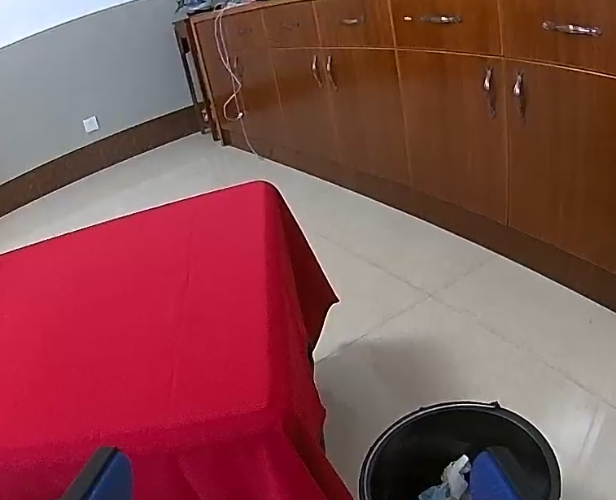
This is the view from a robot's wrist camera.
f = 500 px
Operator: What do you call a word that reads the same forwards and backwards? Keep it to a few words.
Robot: A palindrome
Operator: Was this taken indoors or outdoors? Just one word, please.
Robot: Indoors
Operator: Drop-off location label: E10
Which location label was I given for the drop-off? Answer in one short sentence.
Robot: The drop-off location label is E10.
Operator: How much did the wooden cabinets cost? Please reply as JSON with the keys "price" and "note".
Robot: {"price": null, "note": "The photo doesn't show what the cabinets cost."}
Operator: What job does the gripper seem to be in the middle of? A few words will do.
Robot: Probably putting rubbish in a bin
Operator: What's the range from the camera to the red-clothed table at (100, 344), in m? A rough figure will do.
Robot: 0.5
